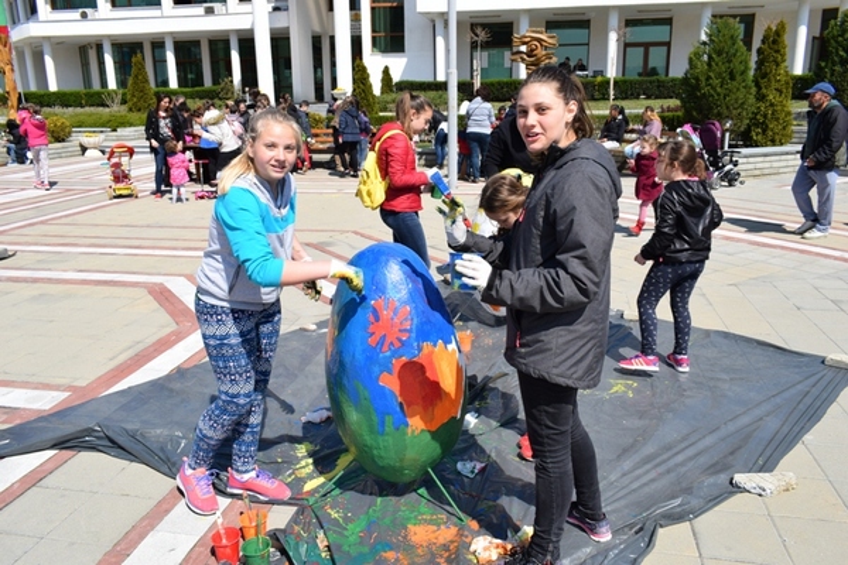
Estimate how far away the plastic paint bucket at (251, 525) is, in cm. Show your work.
Edges: (253, 508), (253, 537)
Actual size ≈ 12.1 cm
Size in pixels = 537 − 508 = 29 px
Focal length ≈ 660 px
Depth = focal length × actual size ÷ size in pixels = 660 × 12.1 ÷ 29 = 275.4 cm
